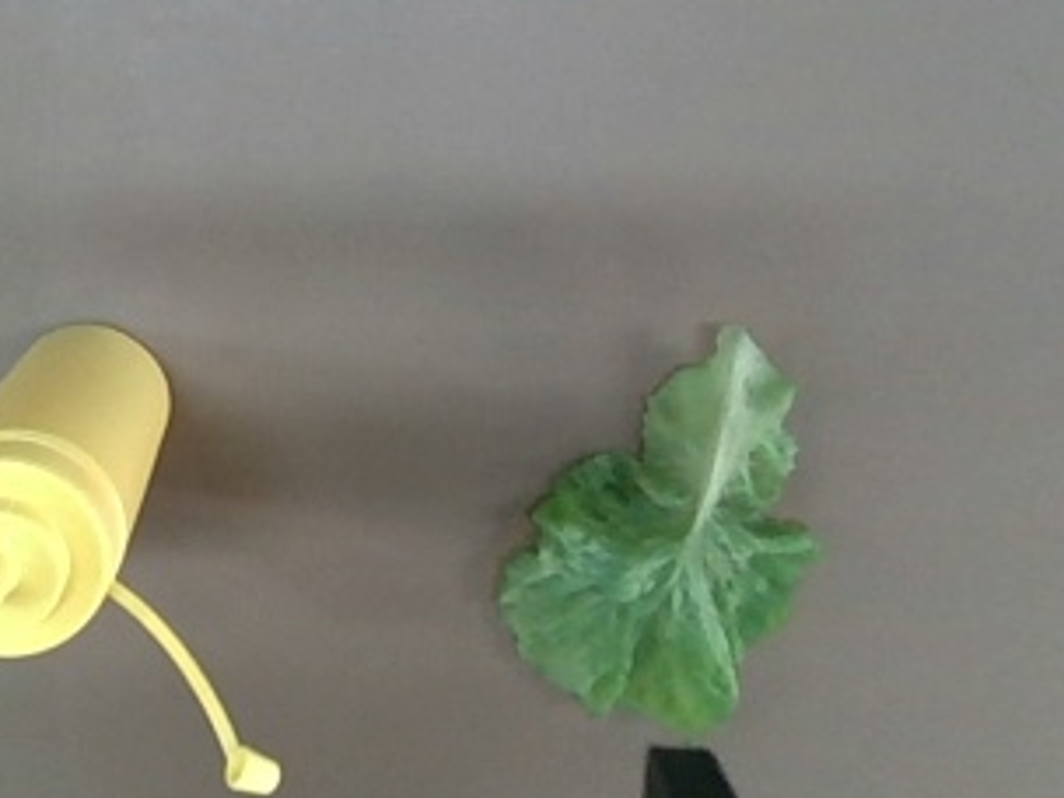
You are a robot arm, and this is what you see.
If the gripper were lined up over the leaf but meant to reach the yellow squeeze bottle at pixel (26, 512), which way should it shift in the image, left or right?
left
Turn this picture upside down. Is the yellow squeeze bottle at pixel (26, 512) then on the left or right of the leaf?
right
